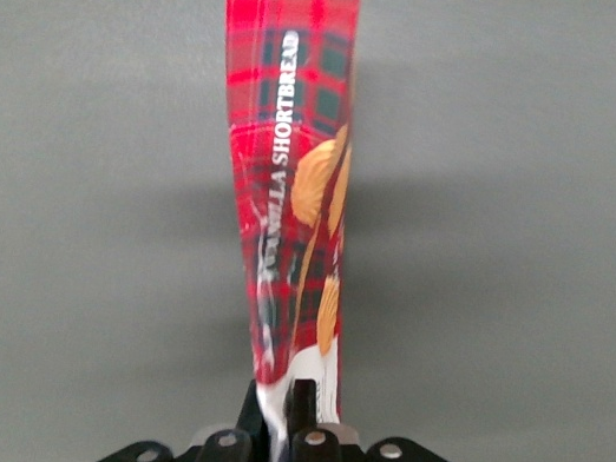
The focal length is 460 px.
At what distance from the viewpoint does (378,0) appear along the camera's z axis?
239mm

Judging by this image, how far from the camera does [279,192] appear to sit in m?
0.127

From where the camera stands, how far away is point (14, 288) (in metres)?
0.273

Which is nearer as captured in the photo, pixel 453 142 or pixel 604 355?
pixel 453 142

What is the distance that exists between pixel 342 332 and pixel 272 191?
177mm

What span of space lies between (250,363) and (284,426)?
0.542 ft

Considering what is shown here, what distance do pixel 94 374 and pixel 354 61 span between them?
0.245 metres

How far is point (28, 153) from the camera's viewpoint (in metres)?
0.254

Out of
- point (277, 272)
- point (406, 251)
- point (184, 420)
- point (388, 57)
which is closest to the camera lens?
point (277, 272)

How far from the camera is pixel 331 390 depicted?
0.149 meters

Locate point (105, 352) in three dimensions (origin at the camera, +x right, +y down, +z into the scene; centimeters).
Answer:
(-12.7, 7.7, 28.4)

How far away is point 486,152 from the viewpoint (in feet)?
0.845

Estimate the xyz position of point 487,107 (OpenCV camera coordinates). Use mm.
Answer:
(98, -67, 252)

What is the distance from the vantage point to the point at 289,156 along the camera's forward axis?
0.414ft

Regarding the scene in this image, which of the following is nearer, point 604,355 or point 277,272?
point 277,272

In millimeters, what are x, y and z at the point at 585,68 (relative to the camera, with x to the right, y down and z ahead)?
(149, -87, 247)

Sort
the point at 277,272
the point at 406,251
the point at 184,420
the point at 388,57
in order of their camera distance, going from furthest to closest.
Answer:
the point at 184,420, the point at 406,251, the point at 388,57, the point at 277,272

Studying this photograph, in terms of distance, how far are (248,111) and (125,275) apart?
18.2 cm

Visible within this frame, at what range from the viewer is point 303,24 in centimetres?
12.7

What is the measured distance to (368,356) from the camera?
287 mm

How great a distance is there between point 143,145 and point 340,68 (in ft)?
0.530

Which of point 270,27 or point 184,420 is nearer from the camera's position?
point 270,27

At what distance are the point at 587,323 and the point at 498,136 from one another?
13.5cm
